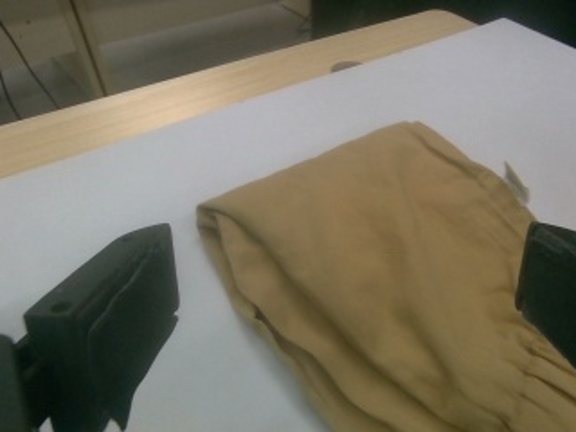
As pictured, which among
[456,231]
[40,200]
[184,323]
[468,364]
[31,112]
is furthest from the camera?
[31,112]

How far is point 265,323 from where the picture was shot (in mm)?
198

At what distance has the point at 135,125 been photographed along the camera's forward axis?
1.144 ft

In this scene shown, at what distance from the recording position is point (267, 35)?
67.74 inches

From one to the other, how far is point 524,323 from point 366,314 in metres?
0.076

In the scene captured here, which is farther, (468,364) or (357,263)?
(357,263)

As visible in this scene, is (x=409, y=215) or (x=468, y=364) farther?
(x=409, y=215)

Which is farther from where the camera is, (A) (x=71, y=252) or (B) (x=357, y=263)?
(A) (x=71, y=252)

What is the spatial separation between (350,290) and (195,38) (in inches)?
67.91

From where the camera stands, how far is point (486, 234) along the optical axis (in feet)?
0.740

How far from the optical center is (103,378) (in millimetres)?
66

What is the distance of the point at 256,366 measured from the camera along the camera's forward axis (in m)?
0.194

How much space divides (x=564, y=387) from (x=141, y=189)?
258 mm

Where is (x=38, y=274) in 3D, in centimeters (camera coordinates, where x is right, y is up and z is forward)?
(-13.9, -3.3, 22.3)

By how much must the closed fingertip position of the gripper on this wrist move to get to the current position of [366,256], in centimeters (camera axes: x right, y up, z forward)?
(2.8, -1.5, 9.8)

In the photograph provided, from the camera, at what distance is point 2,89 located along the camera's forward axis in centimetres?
134.5

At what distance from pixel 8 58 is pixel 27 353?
1379 mm

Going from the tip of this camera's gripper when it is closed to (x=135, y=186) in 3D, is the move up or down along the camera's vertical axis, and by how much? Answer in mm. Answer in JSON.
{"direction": "up", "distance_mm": 28}

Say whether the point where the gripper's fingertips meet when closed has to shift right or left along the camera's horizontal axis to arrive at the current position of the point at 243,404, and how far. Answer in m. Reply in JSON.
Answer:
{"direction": "left", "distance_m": 0.035}

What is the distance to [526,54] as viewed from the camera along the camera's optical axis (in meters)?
0.434

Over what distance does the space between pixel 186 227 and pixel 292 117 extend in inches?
5.47

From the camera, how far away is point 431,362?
0.173 meters

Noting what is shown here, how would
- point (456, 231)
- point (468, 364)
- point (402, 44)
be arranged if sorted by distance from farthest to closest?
1. point (402, 44)
2. point (456, 231)
3. point (468, 364)

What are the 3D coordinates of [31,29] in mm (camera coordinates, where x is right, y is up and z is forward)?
(-725, 528, 1133)

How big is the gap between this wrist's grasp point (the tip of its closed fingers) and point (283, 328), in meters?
0.095

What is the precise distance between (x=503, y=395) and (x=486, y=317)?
4.3 cm

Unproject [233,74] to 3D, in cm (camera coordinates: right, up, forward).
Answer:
(-5.7, 14.9, 41.4)
